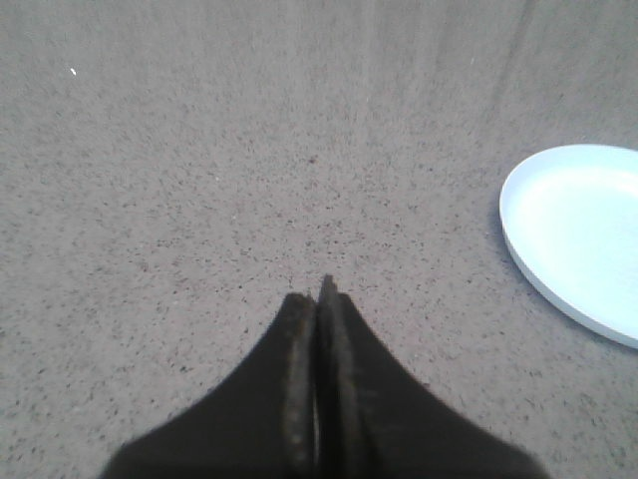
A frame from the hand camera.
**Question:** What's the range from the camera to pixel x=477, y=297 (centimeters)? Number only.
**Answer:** 31.3

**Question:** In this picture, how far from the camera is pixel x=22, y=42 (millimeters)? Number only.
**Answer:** 530

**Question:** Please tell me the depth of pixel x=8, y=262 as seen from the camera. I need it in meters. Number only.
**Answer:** 0.323

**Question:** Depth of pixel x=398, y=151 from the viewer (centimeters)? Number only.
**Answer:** 41.7

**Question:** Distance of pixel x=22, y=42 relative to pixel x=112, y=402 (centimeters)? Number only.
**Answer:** 44.6

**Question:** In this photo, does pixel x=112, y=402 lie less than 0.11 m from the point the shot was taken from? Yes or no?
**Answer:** No.

